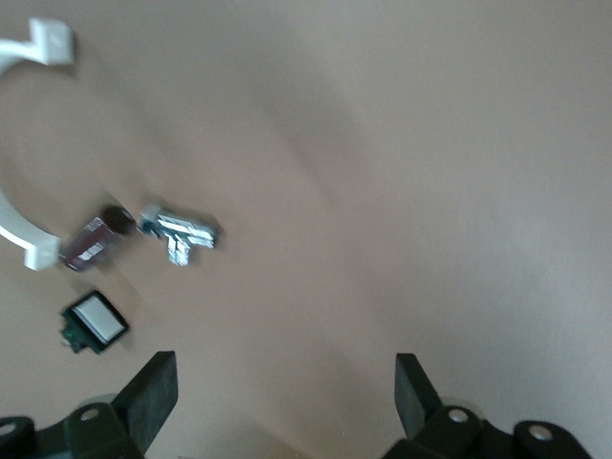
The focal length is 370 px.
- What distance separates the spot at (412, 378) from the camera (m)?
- approximately 0.128 meters
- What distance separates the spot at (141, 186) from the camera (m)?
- approximately 0.298 meters
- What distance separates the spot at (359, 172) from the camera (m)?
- approximately 0.261 meters
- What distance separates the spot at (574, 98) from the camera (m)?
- approximately 0.223 meters
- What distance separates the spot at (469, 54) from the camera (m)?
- approximately 0.226 meters
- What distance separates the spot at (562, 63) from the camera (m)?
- approximately 0.218 meters
